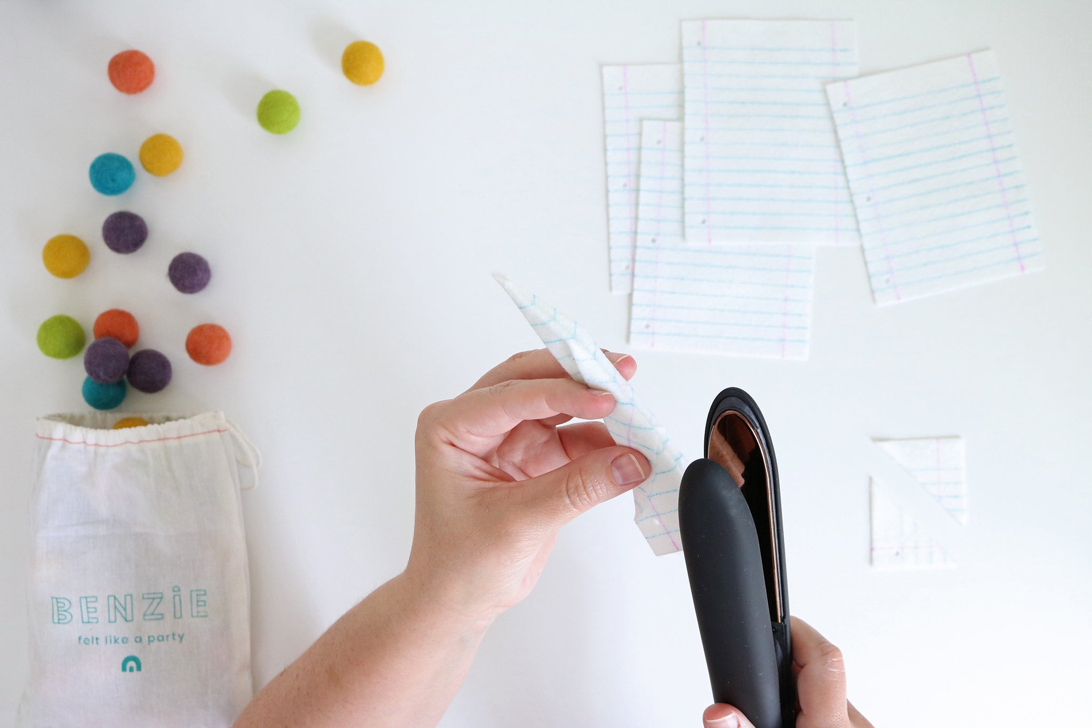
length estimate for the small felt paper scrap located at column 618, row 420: 13 cm
